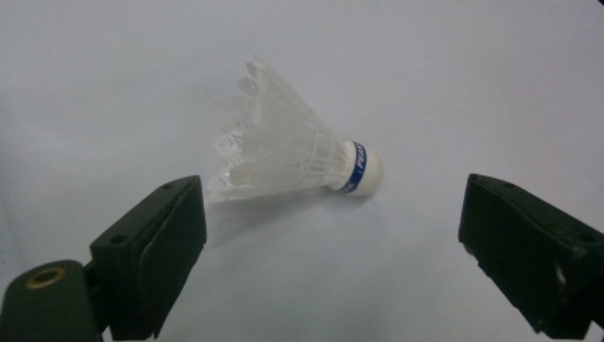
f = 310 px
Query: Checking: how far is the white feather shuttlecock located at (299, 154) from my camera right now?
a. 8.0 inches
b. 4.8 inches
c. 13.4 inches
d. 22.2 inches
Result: b
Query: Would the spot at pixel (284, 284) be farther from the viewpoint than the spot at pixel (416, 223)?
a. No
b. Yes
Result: a
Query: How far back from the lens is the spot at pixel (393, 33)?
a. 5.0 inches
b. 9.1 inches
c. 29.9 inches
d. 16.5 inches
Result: b
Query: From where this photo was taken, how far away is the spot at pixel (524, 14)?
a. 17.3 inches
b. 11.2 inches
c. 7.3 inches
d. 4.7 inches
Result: b
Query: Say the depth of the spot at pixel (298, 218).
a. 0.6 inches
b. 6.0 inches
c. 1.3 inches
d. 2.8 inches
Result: b
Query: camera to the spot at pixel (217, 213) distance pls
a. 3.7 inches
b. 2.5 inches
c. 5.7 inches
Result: c
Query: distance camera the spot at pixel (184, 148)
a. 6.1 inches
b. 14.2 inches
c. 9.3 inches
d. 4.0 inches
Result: a
